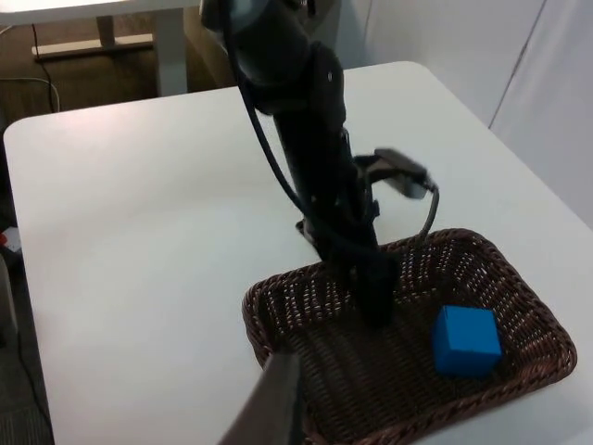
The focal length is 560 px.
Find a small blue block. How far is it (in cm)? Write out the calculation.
Pixel: (466, 345)
Edge pixels: (467, 308), (467, 376)
Apparent size = 376 - 308 = 68 px
Real size ~ 7.0 cm
Depth = focal length * real size / apparent size = 560 * 7.0 / 68 = 57.6 cm
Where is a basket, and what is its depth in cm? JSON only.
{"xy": [373, 388], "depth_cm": 56.4}
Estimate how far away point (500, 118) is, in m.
0.879
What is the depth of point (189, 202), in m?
0.717
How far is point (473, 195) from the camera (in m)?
0.795
